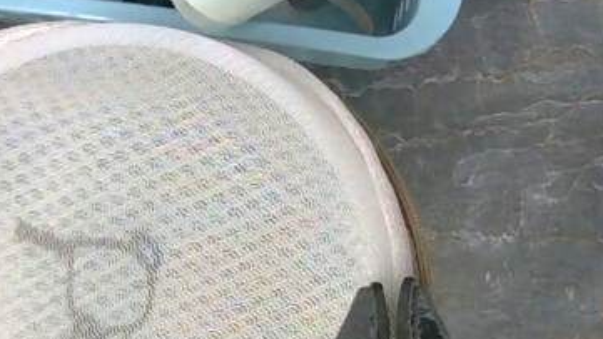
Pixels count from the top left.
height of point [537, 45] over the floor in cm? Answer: It's 0.0 cm up.
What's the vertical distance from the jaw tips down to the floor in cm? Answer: The drop is 12.4 cm.
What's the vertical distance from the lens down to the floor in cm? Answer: The camera is at 27.2 cm.
